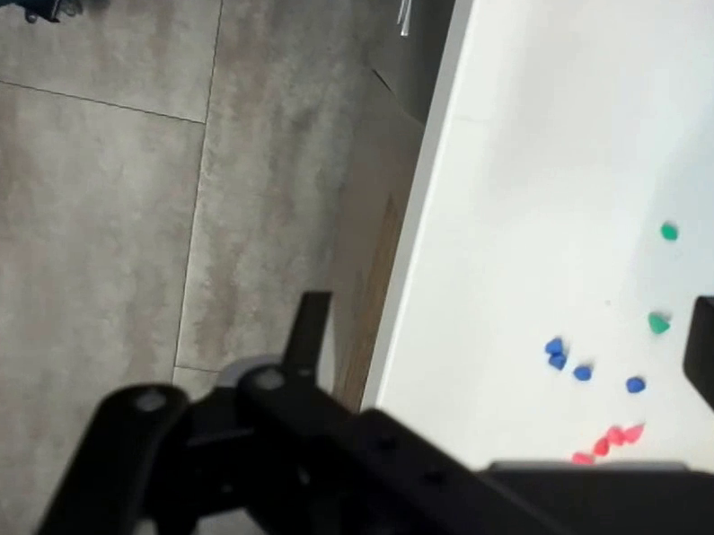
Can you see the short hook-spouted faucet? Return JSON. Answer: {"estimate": false}
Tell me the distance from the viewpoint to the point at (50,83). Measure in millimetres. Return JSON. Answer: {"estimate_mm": 1109}
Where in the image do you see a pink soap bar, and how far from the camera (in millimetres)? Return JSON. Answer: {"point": null, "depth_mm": null}
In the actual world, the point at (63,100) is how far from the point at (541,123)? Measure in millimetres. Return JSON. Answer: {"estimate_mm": 1041}
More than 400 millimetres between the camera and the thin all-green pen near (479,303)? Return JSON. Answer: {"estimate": null}
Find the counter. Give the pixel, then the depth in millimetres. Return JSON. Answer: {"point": [543, 184], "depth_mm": 281}
